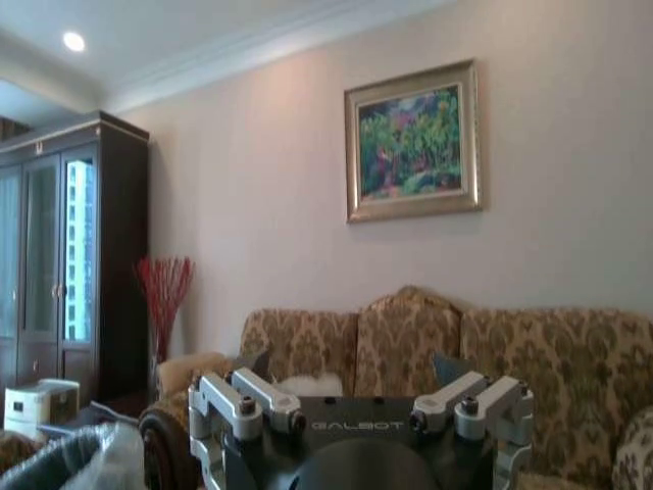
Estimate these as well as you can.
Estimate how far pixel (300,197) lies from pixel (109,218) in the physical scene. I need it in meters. 1.49 meters
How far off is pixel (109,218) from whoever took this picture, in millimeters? 2511 millimeters
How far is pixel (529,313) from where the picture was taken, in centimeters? 152 centimeters
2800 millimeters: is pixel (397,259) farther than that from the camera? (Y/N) N
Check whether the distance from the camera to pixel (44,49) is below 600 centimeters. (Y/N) Y
